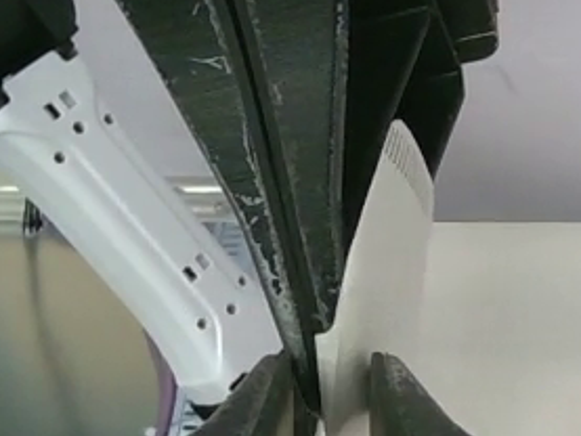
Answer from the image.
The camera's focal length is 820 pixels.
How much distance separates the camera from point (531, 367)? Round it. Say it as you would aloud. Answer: sixty-one centimetres
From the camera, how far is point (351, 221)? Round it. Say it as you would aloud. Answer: fifteen centimetres
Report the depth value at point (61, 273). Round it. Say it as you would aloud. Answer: seventy-two centimetres
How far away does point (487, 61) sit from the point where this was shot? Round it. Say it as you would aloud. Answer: sixty-seven centimetres
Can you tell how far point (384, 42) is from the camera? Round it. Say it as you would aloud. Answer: sixteen centimetres
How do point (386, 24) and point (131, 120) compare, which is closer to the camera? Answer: point (386, 24)
